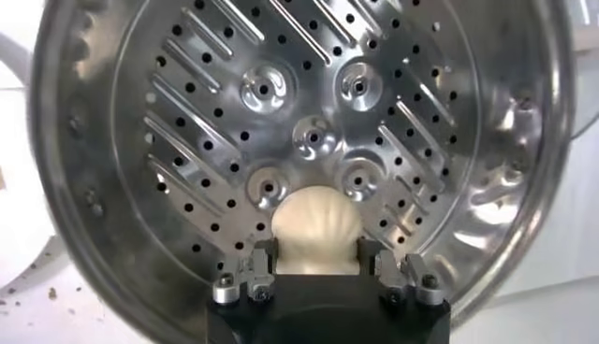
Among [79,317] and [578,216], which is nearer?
[79,317]

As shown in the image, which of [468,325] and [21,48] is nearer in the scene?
[21,48]

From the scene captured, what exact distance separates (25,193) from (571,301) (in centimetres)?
75.9

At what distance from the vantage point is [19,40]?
0.992 ft

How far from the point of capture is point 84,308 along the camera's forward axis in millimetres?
372

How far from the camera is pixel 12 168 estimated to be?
32.4cm

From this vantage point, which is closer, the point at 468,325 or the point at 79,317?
the point at 79,317

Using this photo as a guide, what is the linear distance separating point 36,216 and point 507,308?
654 mm

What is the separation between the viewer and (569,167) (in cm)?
45.8

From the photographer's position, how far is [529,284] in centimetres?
50.3

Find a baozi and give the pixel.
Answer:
(315, 227)

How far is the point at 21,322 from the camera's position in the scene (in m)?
0.363

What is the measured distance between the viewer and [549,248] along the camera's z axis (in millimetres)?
491

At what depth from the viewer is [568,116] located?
0.665 feet

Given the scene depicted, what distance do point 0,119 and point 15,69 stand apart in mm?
53

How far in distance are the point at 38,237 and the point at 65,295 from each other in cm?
8.0

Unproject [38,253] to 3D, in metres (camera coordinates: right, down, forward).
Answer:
(-0.299, 0.091, 0.344)

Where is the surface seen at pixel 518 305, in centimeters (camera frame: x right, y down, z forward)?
(34.2, 20.9, 48.1)
